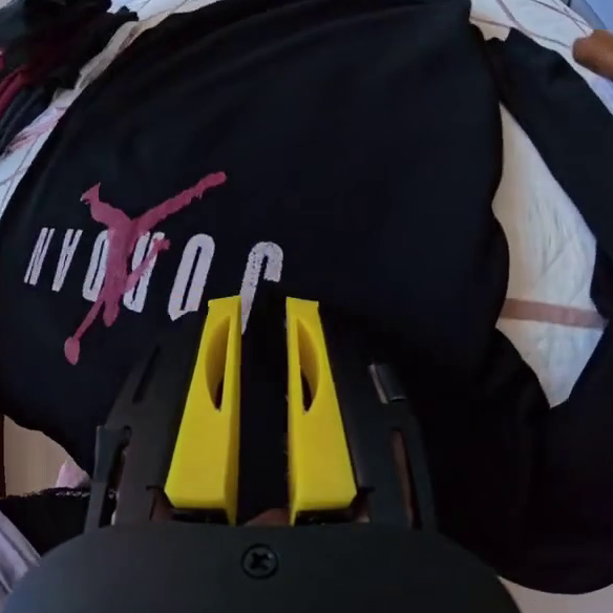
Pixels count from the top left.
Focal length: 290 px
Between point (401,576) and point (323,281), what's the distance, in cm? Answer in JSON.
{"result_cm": 14.8}
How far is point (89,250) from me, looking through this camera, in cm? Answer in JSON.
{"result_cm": 21.0}
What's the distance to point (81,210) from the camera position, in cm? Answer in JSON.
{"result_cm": 22.4}
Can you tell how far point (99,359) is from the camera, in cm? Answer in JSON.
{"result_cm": 18.9}
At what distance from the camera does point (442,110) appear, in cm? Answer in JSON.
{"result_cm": 18.0}
